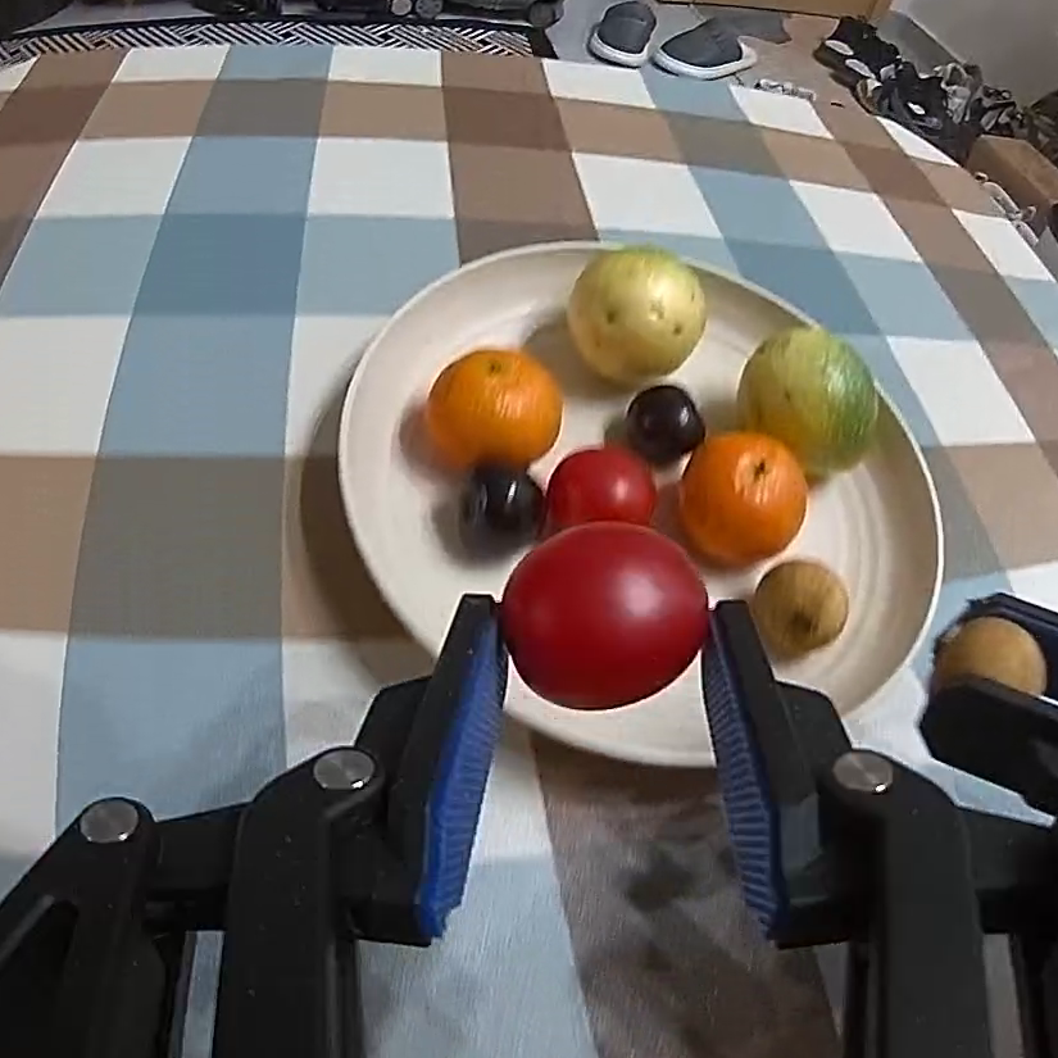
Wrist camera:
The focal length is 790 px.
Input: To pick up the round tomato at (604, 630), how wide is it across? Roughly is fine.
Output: 3 centimeters
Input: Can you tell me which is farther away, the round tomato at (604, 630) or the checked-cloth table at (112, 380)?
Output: the checked-cloth table
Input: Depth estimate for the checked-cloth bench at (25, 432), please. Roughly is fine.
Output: 21 centimeters
